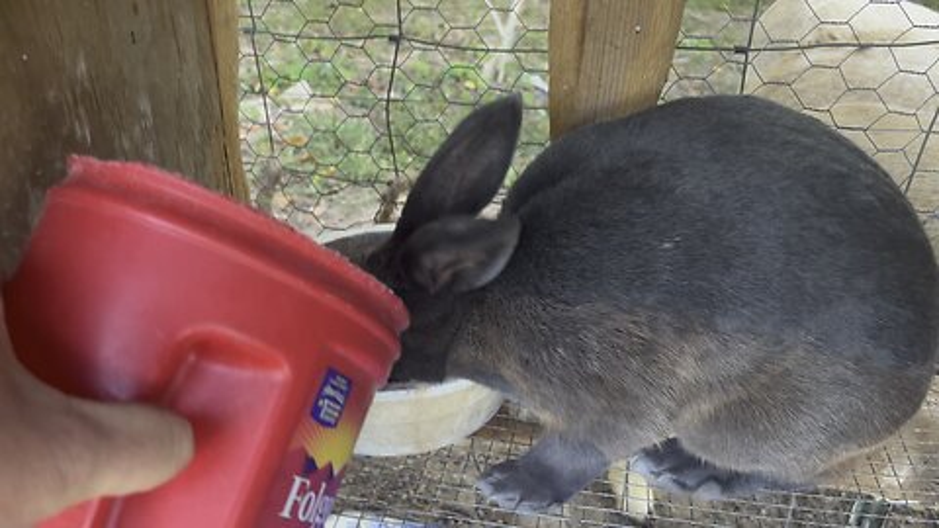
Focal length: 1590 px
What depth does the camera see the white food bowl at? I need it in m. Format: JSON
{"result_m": 1.062}
